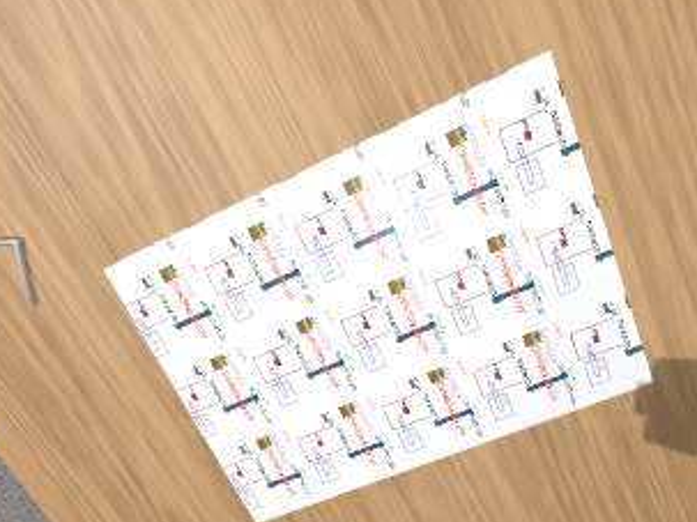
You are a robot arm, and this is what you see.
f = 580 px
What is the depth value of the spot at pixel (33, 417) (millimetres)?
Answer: It's 415 mm away.
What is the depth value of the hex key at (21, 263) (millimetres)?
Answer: It's 390 mm away.
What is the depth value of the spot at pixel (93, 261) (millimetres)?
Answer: It's 389 mm away.
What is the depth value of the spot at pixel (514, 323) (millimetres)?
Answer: It's 364 mm away.
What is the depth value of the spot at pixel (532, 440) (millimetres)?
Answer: It's 375 mm away.
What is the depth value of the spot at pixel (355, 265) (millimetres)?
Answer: It's 370 mm away.
